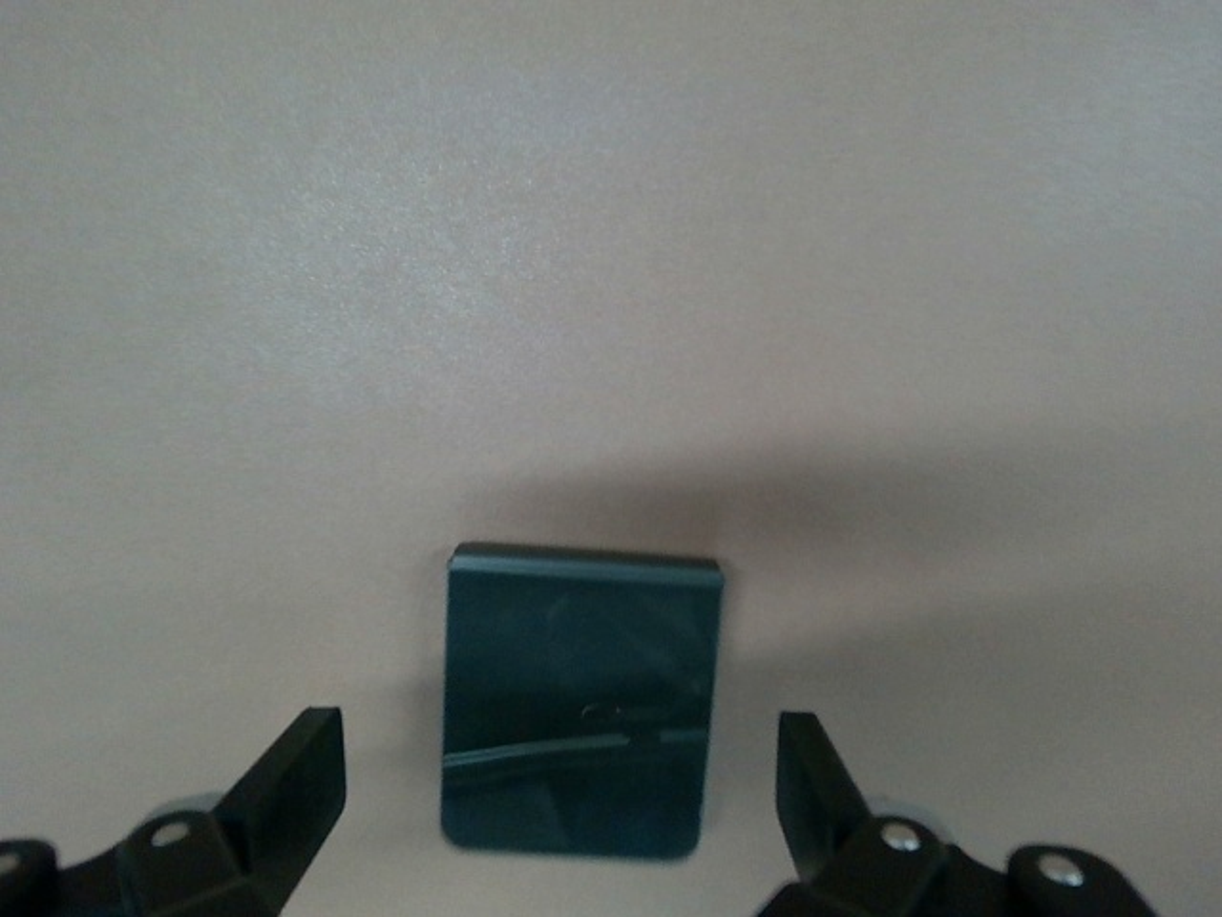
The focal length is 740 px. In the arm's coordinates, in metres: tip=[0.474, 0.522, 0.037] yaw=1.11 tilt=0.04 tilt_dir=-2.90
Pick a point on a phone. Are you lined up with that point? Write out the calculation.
Phone: pixel (581, 700)
Going straight down, the gripper lands at: (576, 679)
Gap right in the image ≈ 0.001 m
Gap up in the image ≈ -0.005 m
Image right, in the arm's axes = (cos(yaw), sin(yaw)) = (cos(1.11), sin(1.11)) = (0.445, 0.896)
Image up, in the arm's axes = (-sin(yaw), cos(yaw)) = (-0.896, 0.445)
Move = gap right × image right + gap up × image up = 0.001 × (0.445, 0.896) + (-0.005) × (-0.896, 0.445) = (0.005, -0.001) m
Target = tip + move = (0.474, 0.522) + (0.005, -0.001) = (0.479, 0.521) m
Length of the move = √(0.005² + (-0.001)²) = 0.005 m
Lined up (within 0.02 m)? 0.005 < 0.02, so yes
